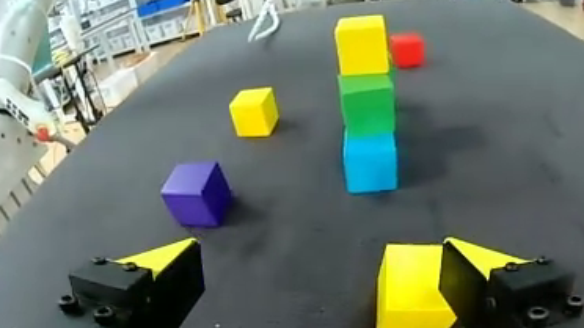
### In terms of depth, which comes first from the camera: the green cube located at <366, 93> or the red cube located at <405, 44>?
The green cube is nearer the lens.

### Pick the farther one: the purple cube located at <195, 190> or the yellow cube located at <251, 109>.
Probably the yellow cube.

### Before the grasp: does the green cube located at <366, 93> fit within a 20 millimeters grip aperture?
no

